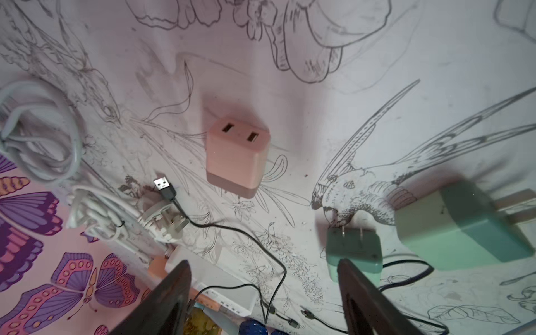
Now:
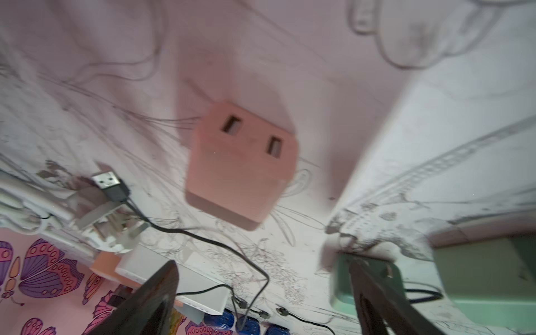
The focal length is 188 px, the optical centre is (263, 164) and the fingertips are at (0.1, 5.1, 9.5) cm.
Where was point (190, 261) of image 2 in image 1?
[221, 260]
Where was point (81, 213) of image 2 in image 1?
[145, 208]
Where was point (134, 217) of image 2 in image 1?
[179, 216]
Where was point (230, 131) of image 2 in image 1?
[227, 131]
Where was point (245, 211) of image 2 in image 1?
[241, 181]
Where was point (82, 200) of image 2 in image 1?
[146, 200]
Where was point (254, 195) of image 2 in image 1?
[243, 167]
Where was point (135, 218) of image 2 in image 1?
[179, 216]
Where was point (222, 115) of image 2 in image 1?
[223, 123]
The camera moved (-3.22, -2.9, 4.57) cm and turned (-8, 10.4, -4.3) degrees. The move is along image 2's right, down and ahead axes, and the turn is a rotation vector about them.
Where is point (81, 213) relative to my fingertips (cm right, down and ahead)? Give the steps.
Match in image 1: (145, 208)
Lens distortion: small
Corrected for the turn = (145, 208) rotated by (8, -10.4, 4.3) degrees = (92, 174)
Shift in y = 174 − 213 = -39 px
Pixels from centre = 174 − 164 = 10 px
Depth = (focal length × move down − pixels from centre × move ahead) / shift = (188 × (-2.9) − 10 × 4.57) / (-39) = (-545.2 − 45.7) / (-39) = -590.9 / (-39) = 15.2 cm
Right of the camera ≈ -14.7 cm
Down from the camera ≈ 3.7 cm
From the fingertips = (right, down, depth) − fingertips = (-14.7, 3.7, 15.2) − (0.1, 5.1, 9.5) = (-14.8, -1.4, 5.7) cm
Between the fingers? no
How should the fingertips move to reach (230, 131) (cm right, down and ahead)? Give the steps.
Match in image 1: (227, 131)
Lens distortion: small
Corrected for the turn = (227, 131) rotated by (8, -10.4, 4.3) degrees = (192, 96)
Shift in x = 192 − 230 = -38 px
Pixels from centre = 192 − 263 = -71 px
Depth = (focal length × move right − pixels from centre × move ahead) / shift = (188 × (-3.22) − (-71) × 4.57) / (-38) = (-605.36 − (-324.47)) / (-38) = -280.89 / (-38) = 7.4 cm
Right of the camera = (x − centre x) × depth / focal length = (230 − 263) × 7.4 / 188 = -1.3 cm
Down from the camera = (y − centre y) × depth / focal length = (131 − 164) × 7.4 / 188 = -1.3 cm
From the fingertips = (right, down, depth) − fingertips = (-1.3, -1.3, 7.4) − (0.1, 5.1, 9.5) = (-1.4, -6.4, -2.1) cm
Between the fingers? no
